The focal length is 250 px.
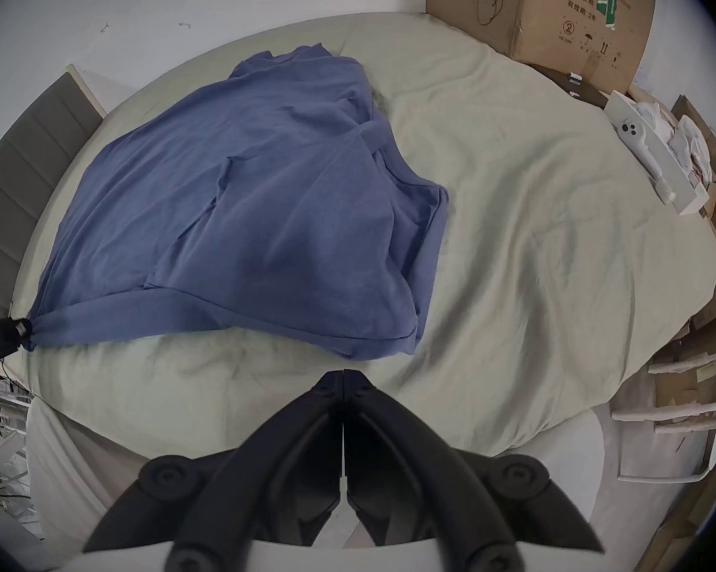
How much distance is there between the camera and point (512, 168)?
0.650ft

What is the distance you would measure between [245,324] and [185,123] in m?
0.389

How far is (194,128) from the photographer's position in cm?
27.6

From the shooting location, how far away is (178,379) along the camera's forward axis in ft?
0.488

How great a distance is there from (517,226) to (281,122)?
10.85 inches

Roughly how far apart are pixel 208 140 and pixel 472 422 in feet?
1.328

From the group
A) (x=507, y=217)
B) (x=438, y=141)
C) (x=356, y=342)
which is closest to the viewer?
(x=356, y=342)

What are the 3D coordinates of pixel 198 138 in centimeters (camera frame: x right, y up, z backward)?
(-22.1, 20.5, -26.1)

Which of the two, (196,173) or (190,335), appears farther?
(196,173)

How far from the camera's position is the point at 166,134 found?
0.286 meters

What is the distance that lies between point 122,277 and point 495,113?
475 millimetres

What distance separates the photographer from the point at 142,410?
0.140 m

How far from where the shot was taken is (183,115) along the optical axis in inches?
12.01

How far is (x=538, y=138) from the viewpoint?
21.7 cm

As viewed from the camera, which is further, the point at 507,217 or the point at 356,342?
the point at 507,217

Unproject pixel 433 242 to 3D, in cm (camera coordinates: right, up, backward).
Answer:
(5.4, 3.0, -17.1)

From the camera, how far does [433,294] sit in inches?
6.36

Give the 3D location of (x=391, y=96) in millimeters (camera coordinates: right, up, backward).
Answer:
(46, 233, -251)

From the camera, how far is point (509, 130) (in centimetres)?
22.2

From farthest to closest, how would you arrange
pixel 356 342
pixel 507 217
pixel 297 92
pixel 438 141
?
pixel 297 92 → pixel 438 141 → pixel 507 217 → pixel 356 342

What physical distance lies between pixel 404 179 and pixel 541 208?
0.425 feet

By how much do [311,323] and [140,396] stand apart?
0.560ft
